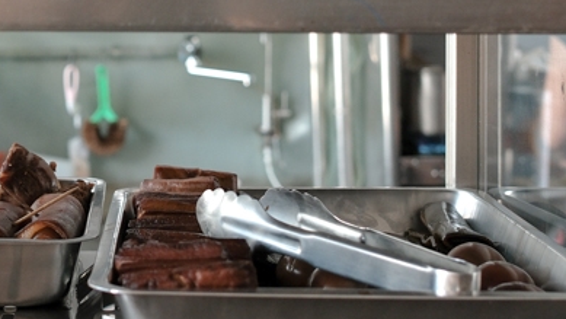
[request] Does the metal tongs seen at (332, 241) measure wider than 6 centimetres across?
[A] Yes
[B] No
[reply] B
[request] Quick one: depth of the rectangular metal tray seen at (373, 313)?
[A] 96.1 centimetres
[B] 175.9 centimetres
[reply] A
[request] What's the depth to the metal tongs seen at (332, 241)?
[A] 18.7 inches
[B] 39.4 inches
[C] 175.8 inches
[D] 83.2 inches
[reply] B
